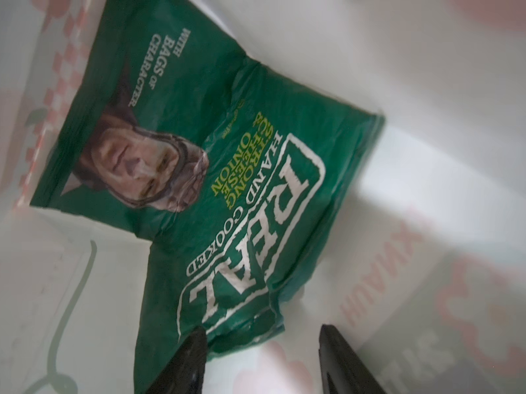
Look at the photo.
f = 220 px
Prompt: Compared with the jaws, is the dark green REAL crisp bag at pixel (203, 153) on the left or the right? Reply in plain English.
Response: Horizontally, the dark green REAL crisp bag at pixel (203, 153) is offset from the gripper to the left.

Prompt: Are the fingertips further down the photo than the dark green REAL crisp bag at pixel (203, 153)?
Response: Yes.

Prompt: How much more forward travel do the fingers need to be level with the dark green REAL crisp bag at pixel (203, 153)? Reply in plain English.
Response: Measured along the approach axis, the fingertips are short of the dark green REAL crisp bag at pixel (203, 153) by 13.8 cm.

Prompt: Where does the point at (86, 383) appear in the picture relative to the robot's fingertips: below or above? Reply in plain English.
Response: In the picture, the point at (86, 383) is below the robot's fingertips.

